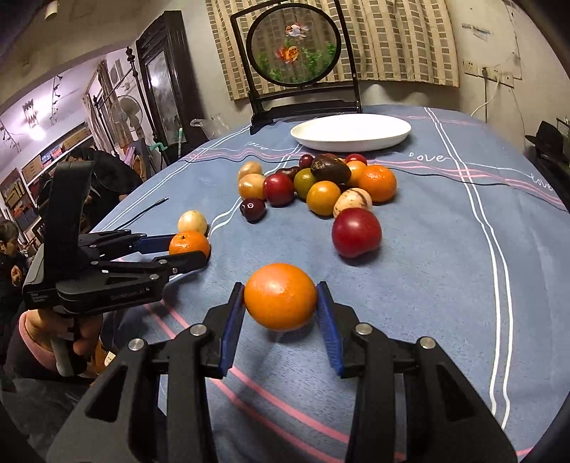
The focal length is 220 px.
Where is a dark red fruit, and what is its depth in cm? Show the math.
Pixel: (357, 232)
Endpoints: (332, 241), (378, 220)
Size in pixels = sqrt((378 - 332)^2 + (241 - 220)^2) = 51 px
Real size: about 4.0 cm
Depth = focal length * real size / size in pixels = 220 * 4.0 / 51 = 17.3 cm
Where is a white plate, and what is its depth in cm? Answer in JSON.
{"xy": [343, 132], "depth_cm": 44.7}
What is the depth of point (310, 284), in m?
0.111
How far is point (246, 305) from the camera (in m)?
0.112
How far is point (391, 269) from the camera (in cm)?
15.7
